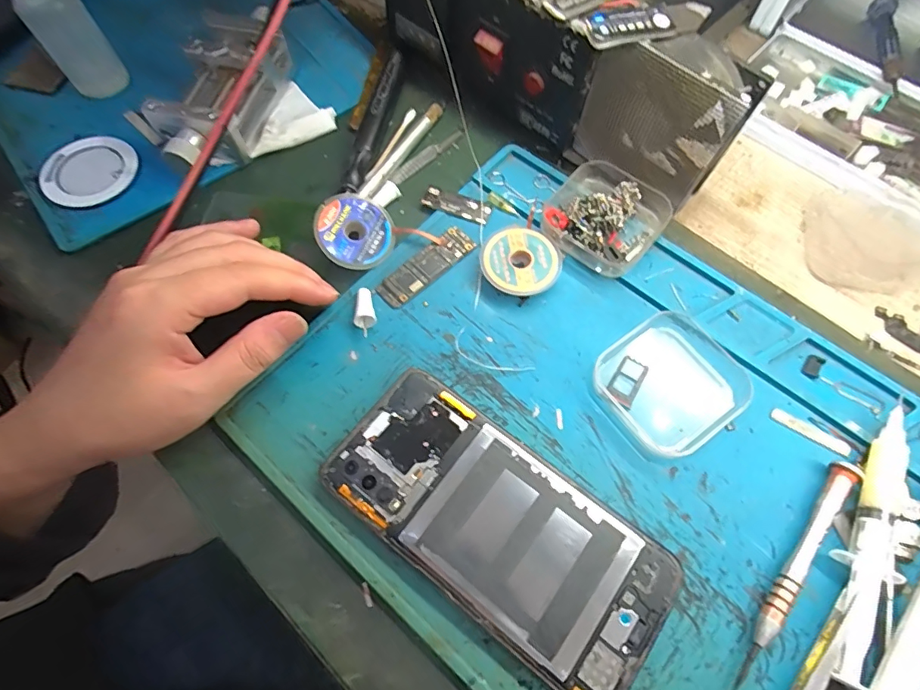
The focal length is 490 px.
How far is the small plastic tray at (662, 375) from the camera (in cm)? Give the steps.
Edge pixels: (625, 334), (718, 433)
Actual size: about 6.9 cm
Size in the image = sqrt((718 - 625)^2 + (433 - 334)^2) = 136 px
Depth = focal length * actual size / size in the image = 490 * 6.9 / 136 = 24.9 cm
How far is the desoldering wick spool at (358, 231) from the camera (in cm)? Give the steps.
Edge pixels: (313, 231), (393, 232)
Actual size: about 4.7 cm
Size in the image = sqrt((393 - 313)^2 + (232 - 231)^2) = 80 px
Depth = focal length * actual size / size in the image = 490 * 4.7 / 80 = 28.8 cm
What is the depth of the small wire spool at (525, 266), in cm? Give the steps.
Edge pixels: (479, 261), (562, 261)
Actual size: about 4.8 cm
Size in the image = 562 - 479 = 83 px
Depth = focal length * actual size / size in the image = 490 * 4.8 / 83 = 28.3 cm
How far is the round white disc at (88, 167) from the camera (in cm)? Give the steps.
Edge pixels: (40, 191), (137, 153)
Actual size: about 6.7 cm
Size in the image = sqrt((137 - 40)^2 + (191 - 153)^2) = 104 px
Depth = focal length * actual size / size in the image = 490 * 6.7 / 104 = 31.6 cm
